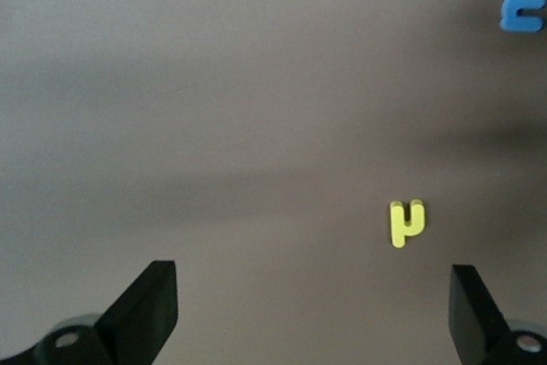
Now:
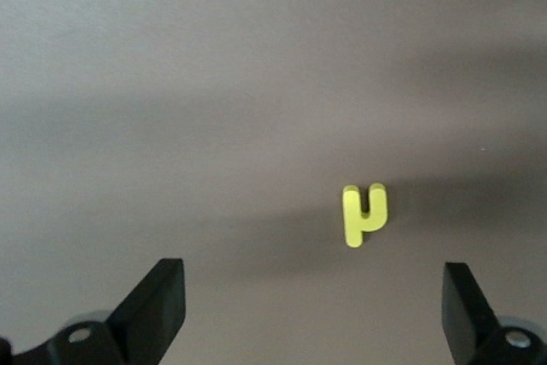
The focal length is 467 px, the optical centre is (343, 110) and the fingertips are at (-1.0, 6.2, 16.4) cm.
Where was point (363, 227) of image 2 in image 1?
[405, 233]
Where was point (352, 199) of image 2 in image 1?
[397, 212]
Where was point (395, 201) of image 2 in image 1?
[430, 213]
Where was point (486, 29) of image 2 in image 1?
[504, 86]
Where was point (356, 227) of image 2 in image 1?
[400, 232]
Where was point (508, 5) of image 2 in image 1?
[520, 68]
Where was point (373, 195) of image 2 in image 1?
[414, 209]
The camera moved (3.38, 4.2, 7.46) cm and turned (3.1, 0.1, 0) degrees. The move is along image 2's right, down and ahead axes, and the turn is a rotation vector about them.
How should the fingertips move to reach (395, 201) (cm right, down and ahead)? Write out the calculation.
Same point in image 1: (430, 213)
Lens distortion: small
Without the rotation = (430, 213) rotated by (-3.1, -0.1, 0) degrees = (430, 240)
Shift in y = 240 - 201 = 39 px
Pixels from centre = 240 - 110 = 130 px
Depth = (focal length · move down - pixels from centre · move ahead) / shift = (467 · 4.2 - 130 · 7.46) / 39 = (1961.4 - 969.8) / 39 = 991.6 / 39 = 25.4 cm
Right of the camera = (x - centre x) · depth / focal length = (395 - 343) · 25.4 / 467 = 2.8 cm
Down from the camera = (y - centre y) · depth / focal length = (201 - 110) · 25.4 / 467 = 4.9 cm
From the fingertips = (right, down, depth) - fingertips = (2.8, 4.9, 25.4) - (-1.0, 6.2, 16.4) = (3.8, -1.3, 9.0) cm
Between the fingers? no
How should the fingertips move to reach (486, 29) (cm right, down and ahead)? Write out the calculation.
Same point in image 1: (504, 86)
Lens distortion: small
Without the rotation = (504, 86) rotated by (-3.1, -0.1, 0) degrees = (503, 111)
Shift in y = 111 - 29 = 82 px
Pixels from centre = 111 - 110 = 1 px
Depth = (focal length · move down - pixels from centre · move ahead) / shift = (467 · 4.2 - 1 · 7.46) / 82 = (1961.4 - 7.46) / 82 = 1953.94 / 82 = 23.8 cm
Right of the camera = (x - centre x) · depth / focal length = (486 - 343) · 23.8 / 467 = 7.3 cm
Down from the camera = (y - centre y) · depth / focal length = (29 - 110) · 23.8 / 467 = -4.1 cm
From the fingertips = (right, down, depth) - fingertips = (7.3, -4.1, 23.8) - (-1.0, 6.2, 16.4) = (8.3, -10.3, 7.4) cm
Between the fingers? no
